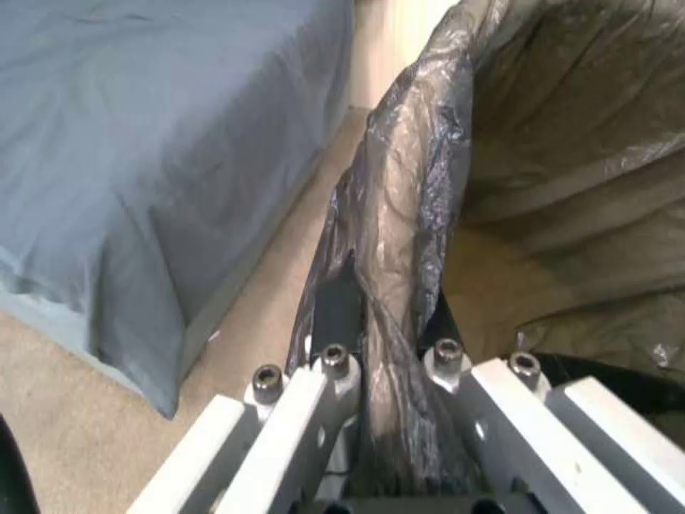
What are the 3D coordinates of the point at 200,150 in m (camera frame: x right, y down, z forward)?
(-0.186, -0.113, 0.467)

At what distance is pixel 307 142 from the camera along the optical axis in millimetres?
699

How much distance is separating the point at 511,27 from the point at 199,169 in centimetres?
40.2

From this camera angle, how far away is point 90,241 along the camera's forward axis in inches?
14.39

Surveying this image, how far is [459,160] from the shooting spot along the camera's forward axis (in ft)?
0.435

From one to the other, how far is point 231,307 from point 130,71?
34.1 centimetres

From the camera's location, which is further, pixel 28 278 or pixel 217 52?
pixel 217 52

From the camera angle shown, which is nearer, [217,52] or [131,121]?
[131,121]

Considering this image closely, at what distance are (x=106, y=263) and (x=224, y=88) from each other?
0.248 m

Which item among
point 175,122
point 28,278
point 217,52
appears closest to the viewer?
point 28,278

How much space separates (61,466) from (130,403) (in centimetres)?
10.6

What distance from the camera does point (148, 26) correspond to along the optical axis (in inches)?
25.45

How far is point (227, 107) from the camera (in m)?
0.506

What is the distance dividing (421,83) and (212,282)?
449 millimetres

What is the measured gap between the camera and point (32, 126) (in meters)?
0.459

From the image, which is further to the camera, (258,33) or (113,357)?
(258,33)

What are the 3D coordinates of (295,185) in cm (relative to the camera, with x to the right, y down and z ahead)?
(-9.0, -11.6, 69.7)

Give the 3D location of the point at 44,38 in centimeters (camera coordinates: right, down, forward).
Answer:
(-53.5, -30.6, 63.4)

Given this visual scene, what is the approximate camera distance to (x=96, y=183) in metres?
0.391

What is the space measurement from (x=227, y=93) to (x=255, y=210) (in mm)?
147

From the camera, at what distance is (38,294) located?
0.385m

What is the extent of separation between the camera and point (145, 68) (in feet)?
1.797

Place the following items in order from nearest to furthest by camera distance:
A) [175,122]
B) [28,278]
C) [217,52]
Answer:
[28,278] < [175,122] < [217,52]
